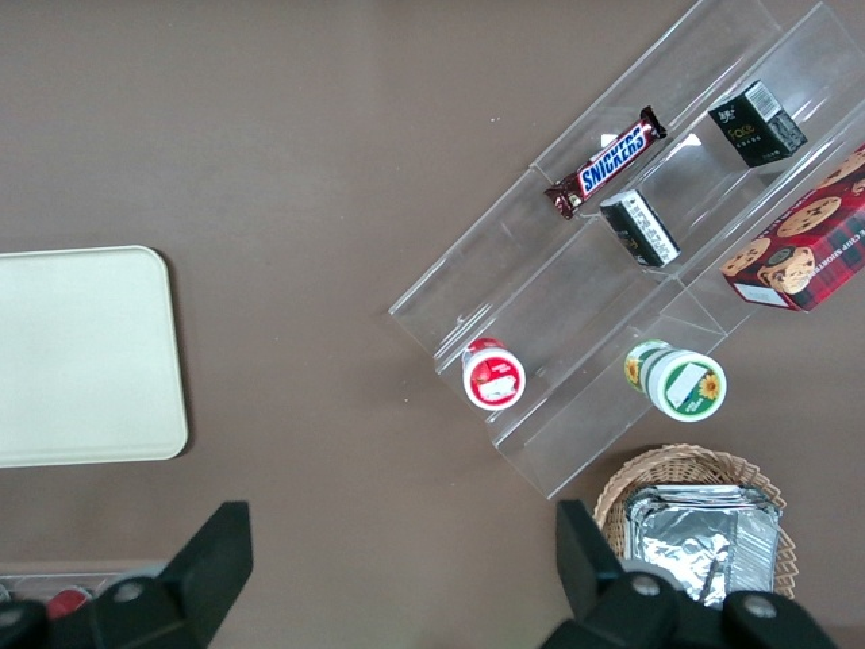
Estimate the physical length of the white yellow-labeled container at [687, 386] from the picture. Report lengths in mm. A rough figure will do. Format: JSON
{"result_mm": 81}
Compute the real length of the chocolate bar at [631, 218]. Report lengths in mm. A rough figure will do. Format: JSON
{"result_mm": 71}
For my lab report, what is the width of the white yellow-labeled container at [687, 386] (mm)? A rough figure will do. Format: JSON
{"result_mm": 47}
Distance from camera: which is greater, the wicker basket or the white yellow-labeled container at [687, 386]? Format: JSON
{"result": "wicker basket"}
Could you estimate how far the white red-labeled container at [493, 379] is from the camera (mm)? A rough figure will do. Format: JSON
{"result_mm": 430}
